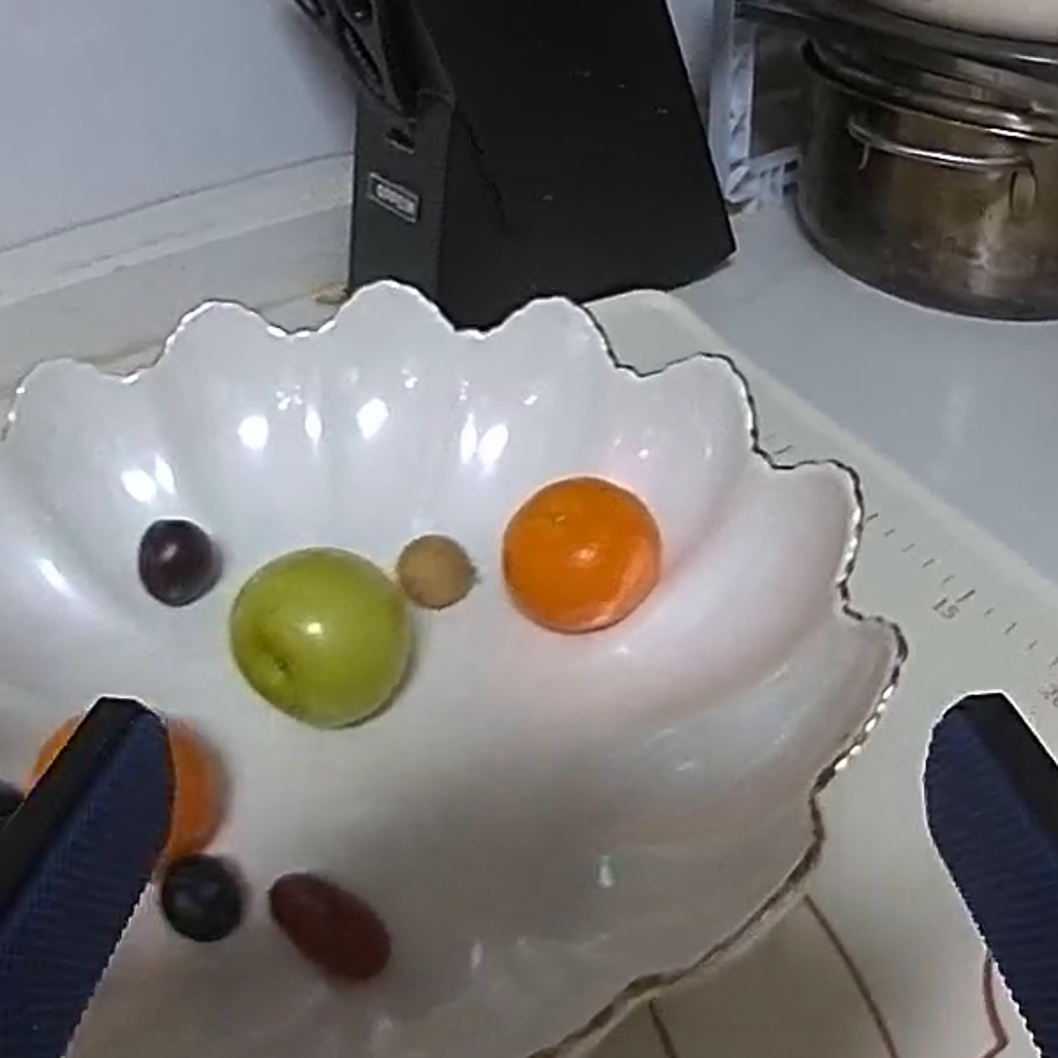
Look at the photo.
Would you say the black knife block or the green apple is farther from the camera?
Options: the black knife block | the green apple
the black knife block
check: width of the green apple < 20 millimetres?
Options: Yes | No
No
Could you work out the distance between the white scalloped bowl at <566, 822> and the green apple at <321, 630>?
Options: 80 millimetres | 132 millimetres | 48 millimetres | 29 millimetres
80 millimetres
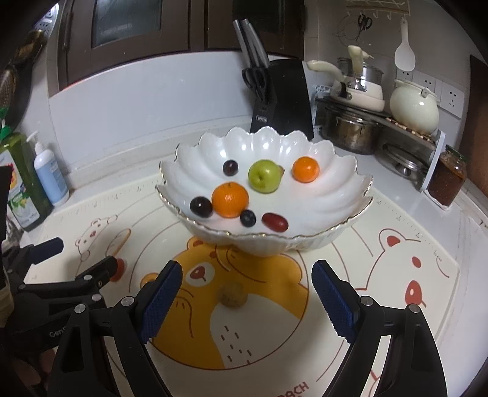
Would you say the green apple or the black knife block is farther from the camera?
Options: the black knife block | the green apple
the black knife block
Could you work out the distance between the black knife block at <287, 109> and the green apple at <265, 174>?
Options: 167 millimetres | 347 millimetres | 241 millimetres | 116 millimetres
241 millimetres
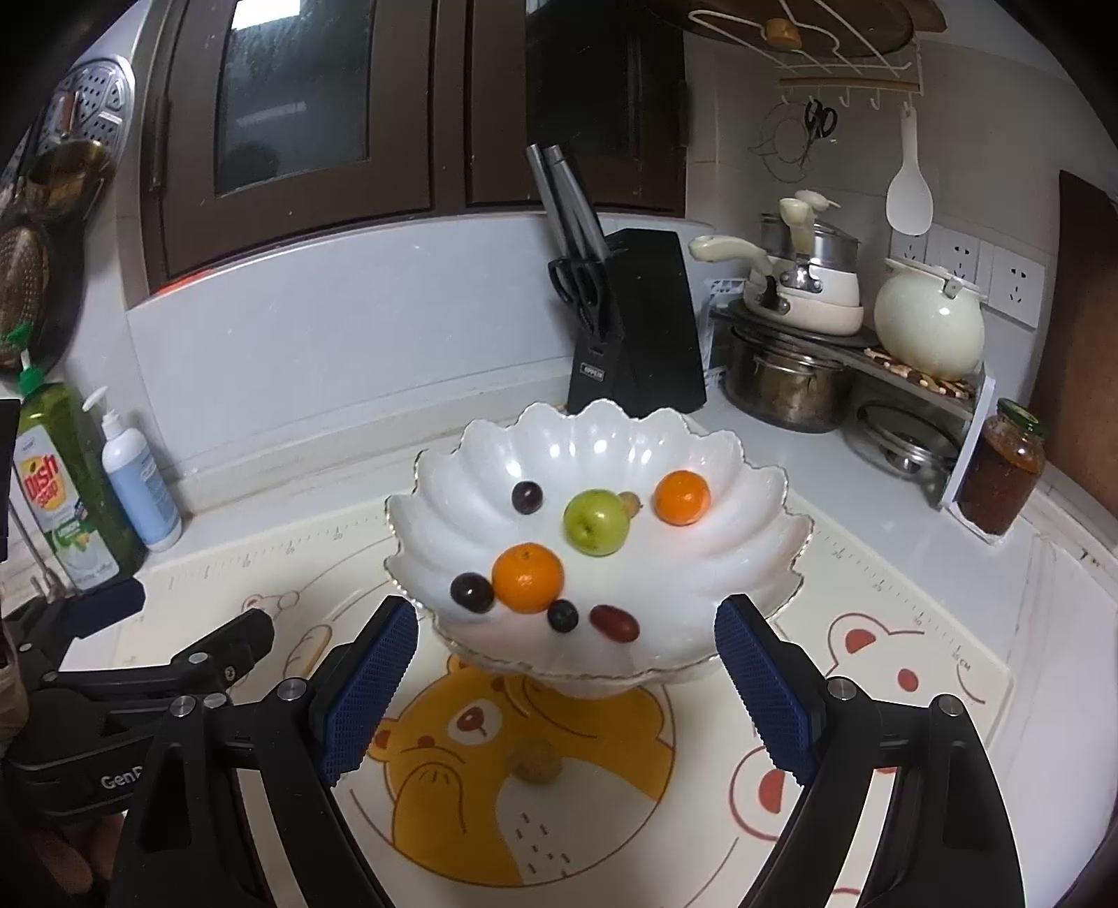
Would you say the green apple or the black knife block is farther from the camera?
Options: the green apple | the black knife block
the black knife block
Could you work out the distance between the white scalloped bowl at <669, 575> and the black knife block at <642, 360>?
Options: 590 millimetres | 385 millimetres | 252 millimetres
252 millimetres
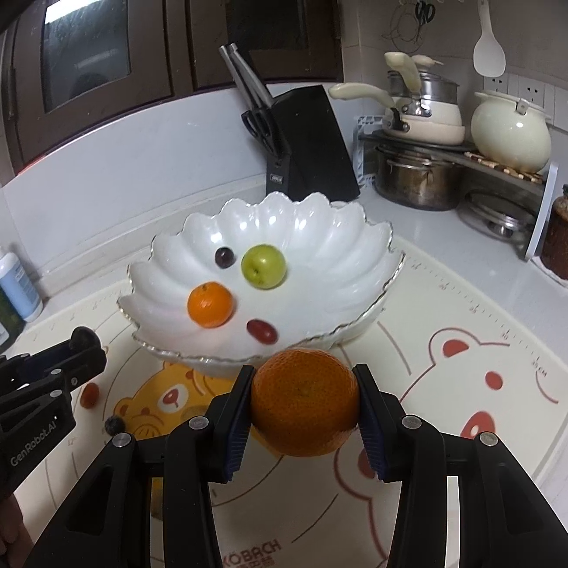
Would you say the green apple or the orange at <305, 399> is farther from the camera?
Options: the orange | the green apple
the green apple
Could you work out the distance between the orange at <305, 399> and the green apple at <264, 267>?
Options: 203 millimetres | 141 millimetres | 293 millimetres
203 millimetres
